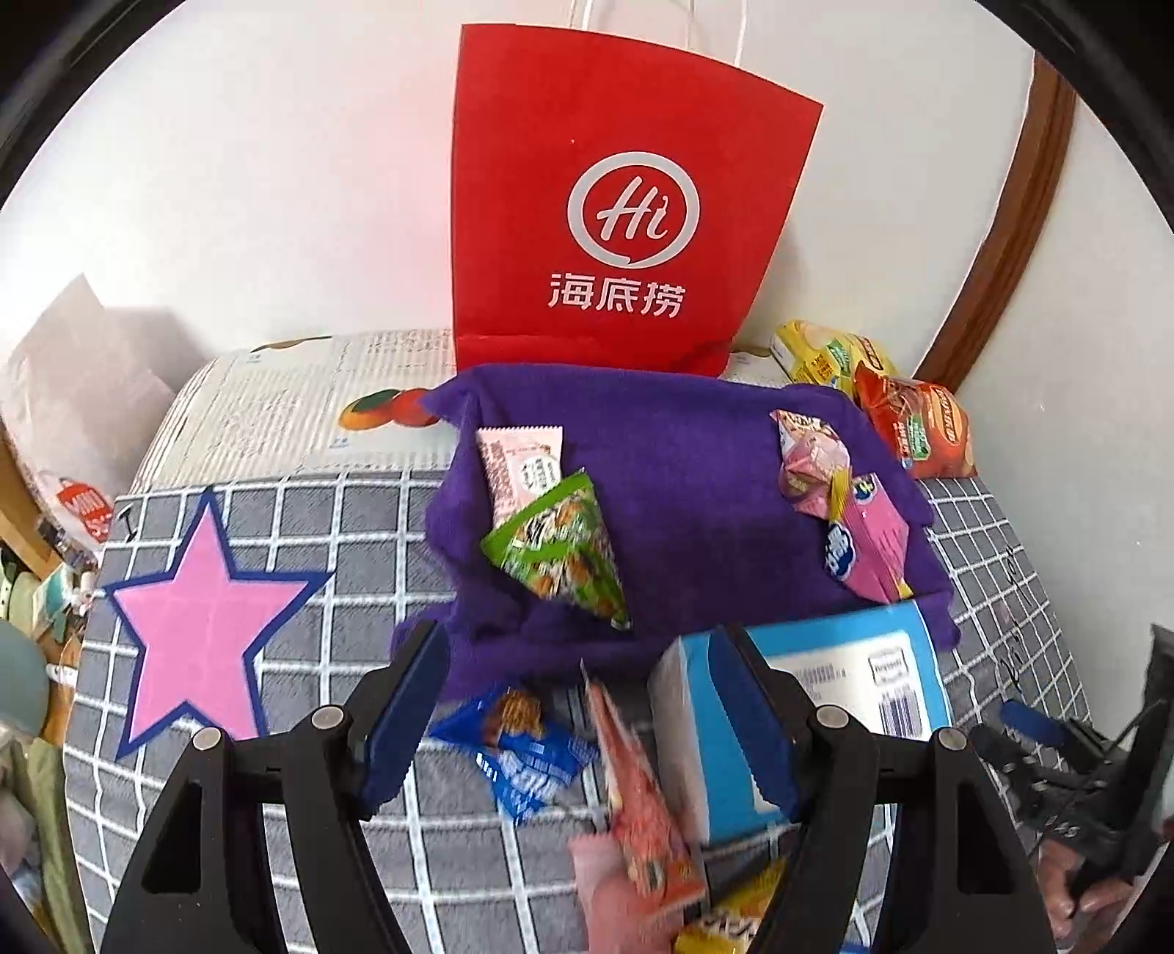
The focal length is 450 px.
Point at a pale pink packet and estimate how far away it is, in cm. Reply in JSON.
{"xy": [521, 461], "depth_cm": 26.1}
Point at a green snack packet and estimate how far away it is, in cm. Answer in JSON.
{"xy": [565, 551], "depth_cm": 21.2}
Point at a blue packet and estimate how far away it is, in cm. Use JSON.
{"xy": [521, 756], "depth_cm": 17.3}
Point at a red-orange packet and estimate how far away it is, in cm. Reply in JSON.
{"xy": [646, 800], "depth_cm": 15.6}
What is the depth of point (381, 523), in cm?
24.7
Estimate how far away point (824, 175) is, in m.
0.308
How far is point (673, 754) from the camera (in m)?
0.172
